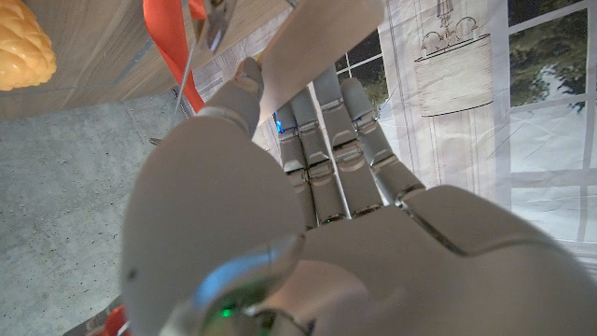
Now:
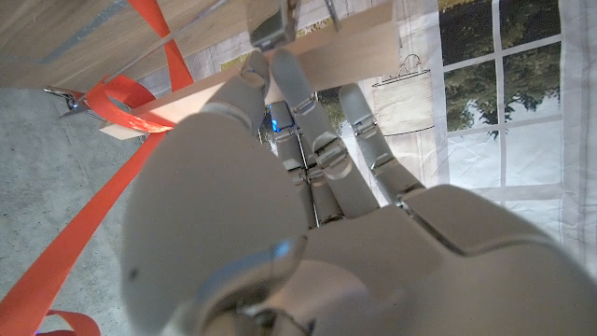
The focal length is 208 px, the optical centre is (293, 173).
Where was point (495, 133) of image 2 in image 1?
[580, 104]
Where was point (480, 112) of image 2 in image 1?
[560, 80]
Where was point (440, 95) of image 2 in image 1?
[503, 64]
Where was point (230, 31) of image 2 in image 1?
[260, 21]
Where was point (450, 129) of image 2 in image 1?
[514, 103]
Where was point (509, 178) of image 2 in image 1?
[594, 159]
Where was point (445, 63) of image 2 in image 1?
[511, 23]
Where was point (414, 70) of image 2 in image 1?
[468, 37]
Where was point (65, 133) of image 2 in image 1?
[138, 134]
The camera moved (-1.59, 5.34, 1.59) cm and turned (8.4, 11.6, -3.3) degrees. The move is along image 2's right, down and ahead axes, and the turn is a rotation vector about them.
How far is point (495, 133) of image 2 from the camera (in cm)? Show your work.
Same point in image 1: (580, 104)
Lens distortion: small, but non-square pixels can throw off triangulation
Depth by eye ≈ 41.0 cm
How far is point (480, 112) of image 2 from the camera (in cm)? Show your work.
Same point in image 1: (560, 80)
Lens distortion: small, but non-square pixels can throw off triangulation
Depth by eye ≈ 41.2 cm
